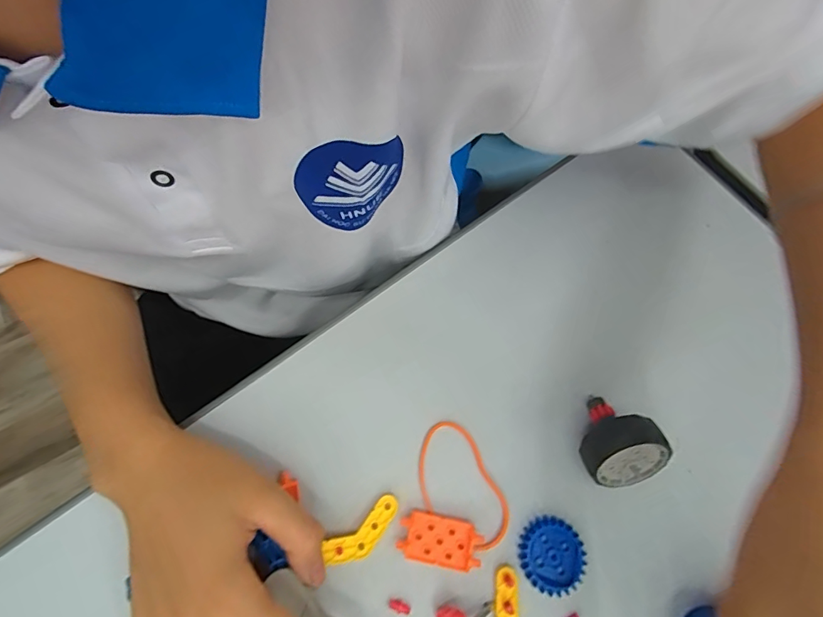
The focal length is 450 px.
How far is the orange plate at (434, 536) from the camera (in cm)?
26.9
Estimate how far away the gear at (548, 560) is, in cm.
27.0
